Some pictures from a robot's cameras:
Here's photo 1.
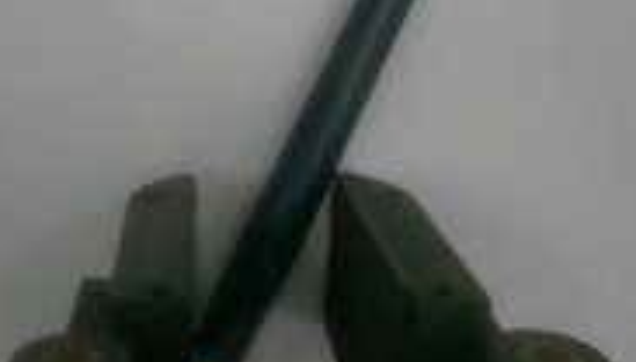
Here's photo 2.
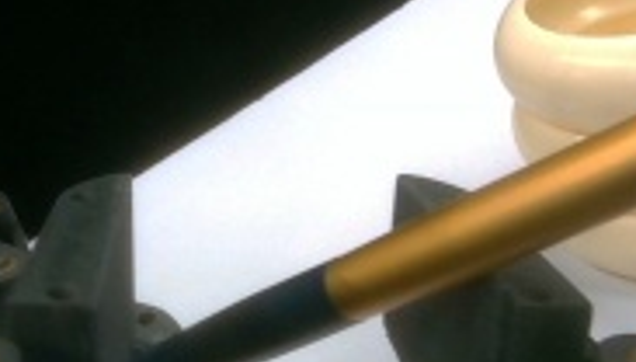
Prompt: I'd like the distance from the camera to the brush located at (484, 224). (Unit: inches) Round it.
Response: About 3 inches

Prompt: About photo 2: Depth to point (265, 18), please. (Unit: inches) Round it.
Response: About 37 inches

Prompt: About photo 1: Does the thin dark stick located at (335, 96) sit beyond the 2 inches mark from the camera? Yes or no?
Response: Yes

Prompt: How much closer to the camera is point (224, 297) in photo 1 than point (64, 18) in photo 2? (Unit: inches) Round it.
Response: 27 inches

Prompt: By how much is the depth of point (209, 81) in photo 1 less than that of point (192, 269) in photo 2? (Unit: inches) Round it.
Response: 11 inches

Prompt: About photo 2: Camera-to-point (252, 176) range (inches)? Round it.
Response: About 17 inches

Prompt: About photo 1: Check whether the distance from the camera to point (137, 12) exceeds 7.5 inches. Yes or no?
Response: No

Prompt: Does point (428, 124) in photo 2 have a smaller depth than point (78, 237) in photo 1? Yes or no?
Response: No

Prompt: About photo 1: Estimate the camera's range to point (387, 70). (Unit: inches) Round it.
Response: About 4 inches

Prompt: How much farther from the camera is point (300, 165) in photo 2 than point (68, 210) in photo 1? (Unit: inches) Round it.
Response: 13 inches

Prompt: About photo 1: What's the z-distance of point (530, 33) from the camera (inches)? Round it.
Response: About 4 inches

